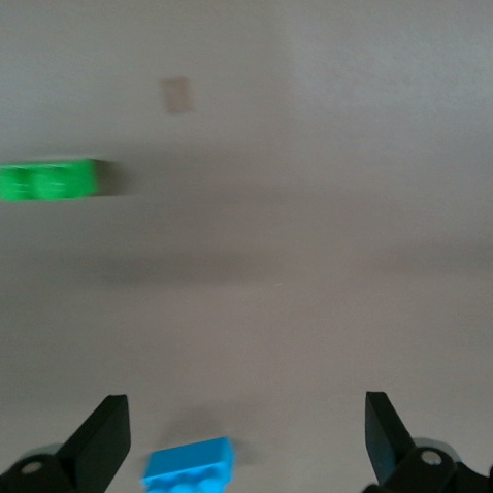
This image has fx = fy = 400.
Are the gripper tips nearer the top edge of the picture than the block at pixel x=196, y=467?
yes

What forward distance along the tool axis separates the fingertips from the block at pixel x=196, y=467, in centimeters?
26.6 centimeters

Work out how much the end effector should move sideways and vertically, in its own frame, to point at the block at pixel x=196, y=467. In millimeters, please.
78 millimeters left, then 208 millimeters down

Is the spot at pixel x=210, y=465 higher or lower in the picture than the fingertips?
lower

